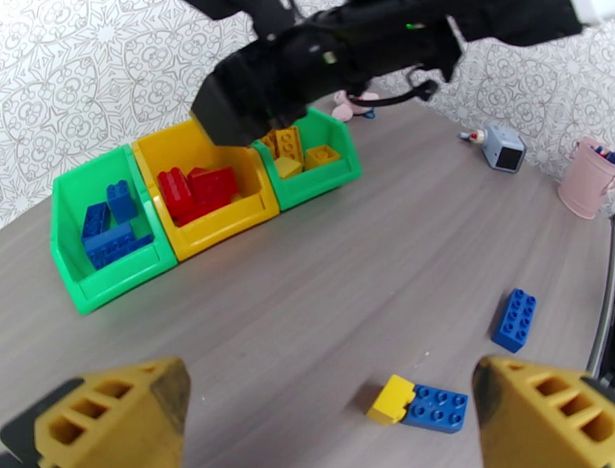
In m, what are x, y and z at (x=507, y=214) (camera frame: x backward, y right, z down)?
(-0.395, 0.282, -0.026)

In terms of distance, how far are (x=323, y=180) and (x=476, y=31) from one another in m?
0.26

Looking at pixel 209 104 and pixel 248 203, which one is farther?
pixel 248 203

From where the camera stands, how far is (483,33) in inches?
4.82

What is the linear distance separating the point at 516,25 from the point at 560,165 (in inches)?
22.58

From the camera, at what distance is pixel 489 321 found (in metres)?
0.28

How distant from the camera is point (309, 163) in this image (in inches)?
16.01

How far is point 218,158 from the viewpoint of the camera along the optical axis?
1.392 feet

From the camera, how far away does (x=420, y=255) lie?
1.127 feet

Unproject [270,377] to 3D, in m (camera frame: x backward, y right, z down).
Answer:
(-0.249, -0.031, 0.118)

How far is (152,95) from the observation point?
48.9cm

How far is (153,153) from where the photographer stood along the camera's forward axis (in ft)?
1.25

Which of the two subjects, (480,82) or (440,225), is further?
(480,82)

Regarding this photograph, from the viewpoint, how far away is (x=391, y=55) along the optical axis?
0.16m

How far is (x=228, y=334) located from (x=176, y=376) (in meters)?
0.20

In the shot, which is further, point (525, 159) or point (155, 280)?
point (525, 159)

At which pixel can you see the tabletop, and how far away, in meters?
[325, 261], 0.336 meters

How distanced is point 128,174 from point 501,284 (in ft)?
1.55
